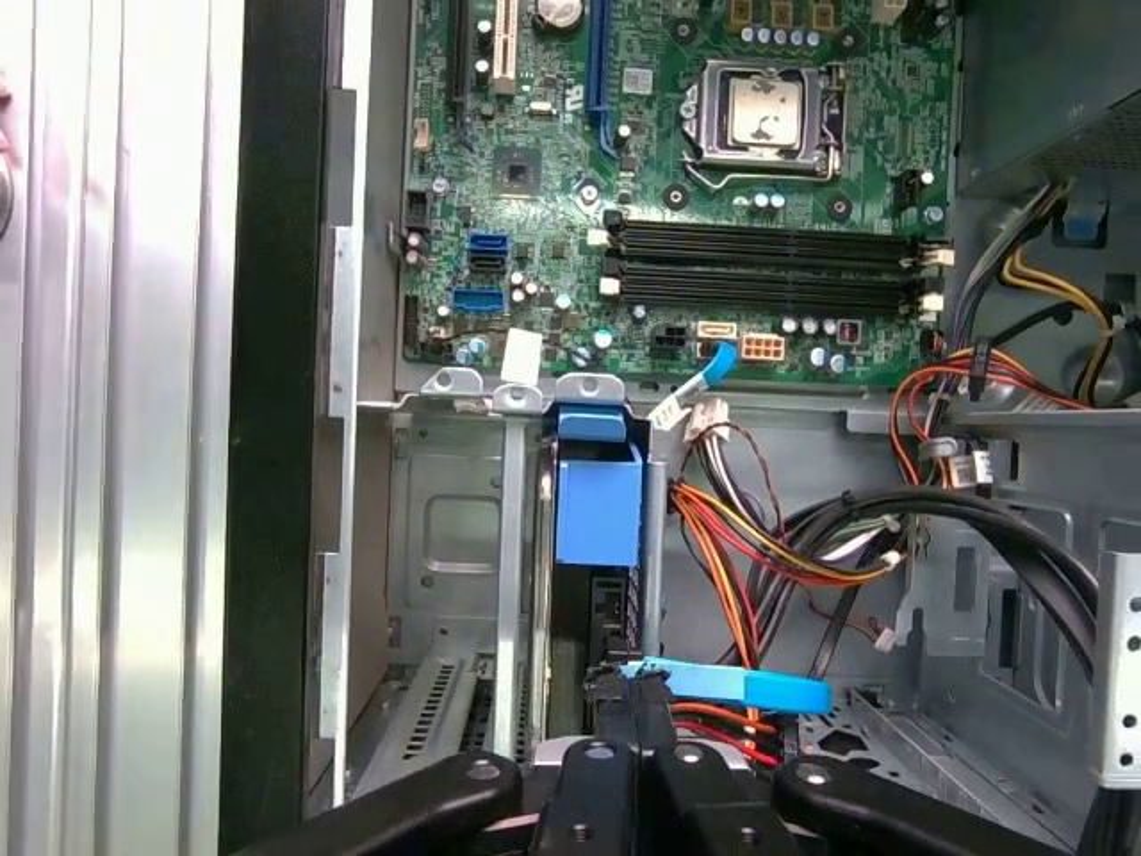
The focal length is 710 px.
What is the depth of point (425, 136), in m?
0.305
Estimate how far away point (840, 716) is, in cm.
31.6
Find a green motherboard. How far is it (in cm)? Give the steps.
Location: (651, 182)
Opposite edges: (408, 175), (948, 195)
Size in pixels = sqrt((948 - 408)^2 + (195 - 175)^2) = 540 px
Actual size: about 24.4 cm
Depth = focal length * actual size / size in pixels = 710 * 24.4 / 540 = 32.1 cm
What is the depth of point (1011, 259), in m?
0.301
